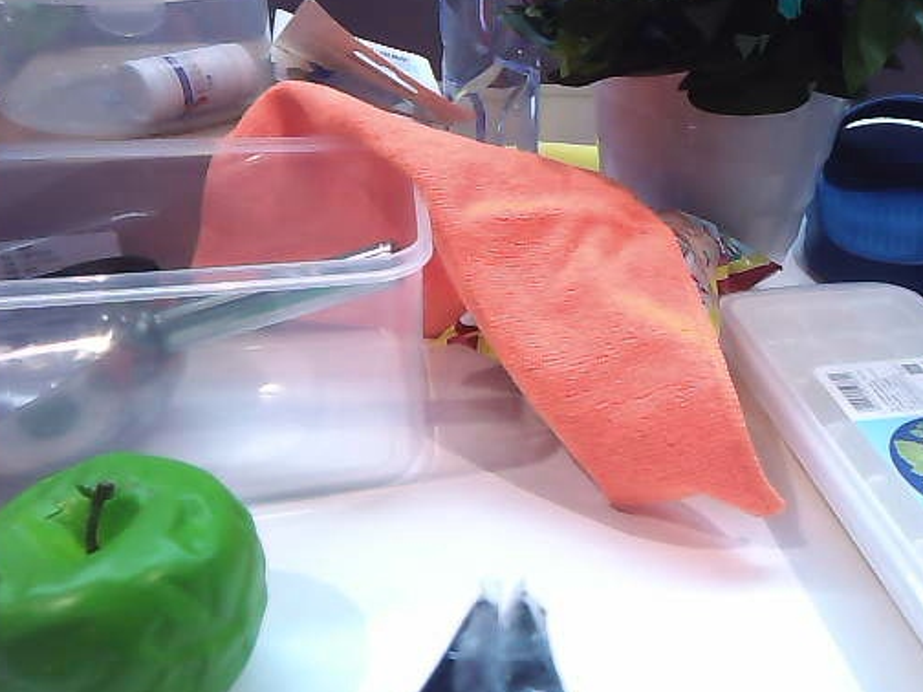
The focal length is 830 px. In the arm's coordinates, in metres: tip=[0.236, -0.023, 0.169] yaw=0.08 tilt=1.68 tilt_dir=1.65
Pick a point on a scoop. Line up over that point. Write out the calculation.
Scoop: pixel (107, 378)
Going straight down, the gripper lands: below the picture
Offset right in the picture ≈ -0.157 m
Offset up in the picture ≈ 0.176 m
Picture right, in the arm's axes = (cos(yaw), sin(yaw)) = (cos(0.08), sin(0.08)) = (0.997, 0.080)
Picture up, in the arm's axes = (-sin(yaw), cos(yaw)) = (-0.080, 0.997)
Move = offset right × picture right + offset up × picture up = -0.157 × (0.997, 0.080) + 0.176 × (-0.080, 0.997) = (-0.171, 0.163) m
Goal = tip + move = (0.236, -0.023) + (-0.171, 0.163) = (0.065, 0.140) m
Length of the move = √((-0.171)² + 0.163²) = 0.236 m
Lined up to begin with (within 0.02 m)? 0.236 ≥ 0.02, so no
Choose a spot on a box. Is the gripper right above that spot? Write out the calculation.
Box: pixel (336, 394)
Going straight down, the gripper lands: below the picture
Offset right in the picture ≈ -0.087 m
Offset up in the picture ≈ 0.196 m
Picture right, in the arm's axes = (cos(yaw), sin(yaw)) = (cos(0.08), sin(0.08)) = (0.997, 0.080)
Picture up, in the arm's axes = (-sin(yaw), cos(yaw)) = (-0.080, 0.997)
Move = offset right × picture right + offset up × picture up = -0.087 × (0.997, 0.080) + 0.196 × (-0.080, 0.997) = (-0.102, 0.188) m
Goal = tip + move = (0.236, -0.023) + (-0.102, 0.188) = (0.134, 0.165) m
Length of the move = √((-0.102)² + 0.188²) = 0.214 m
Lined up (within 0.02 m)? 0.214 ≥ 0.02, so no
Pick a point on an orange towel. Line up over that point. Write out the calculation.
Orange towel: pixel (548, 277)
Going straight down, the gripper lands: below the picture
Offset right in the picture ≈ -0.007 m
Offset up in the picture ≈ 0.235 m
Picture right, in the arm's axes = (cos(yaw), sin(yaw)) = (cos(0.08), sin(0.08)) = (0.997, 0.080)
Picture up, in the arm's axes = (-sin(yaw), cos(yaw)) = (-0.080, 0.997)
Move = offset right × picture right + offset up × picture up = -0.007 × (0.997, 0.080) + 0.235 × (-0.080, 0.997) = (-0.026, 0.234) m
Goal = tip + move = (0.236, -0.023) + (-0.026, 0.234) = (0.210, 0.211) m
Length of the move = √((-0.026)² + 0.234²) = 0.235 m
Lined up to begin with (within 0.02 m)? 0.235 ≥ 0.02, so no
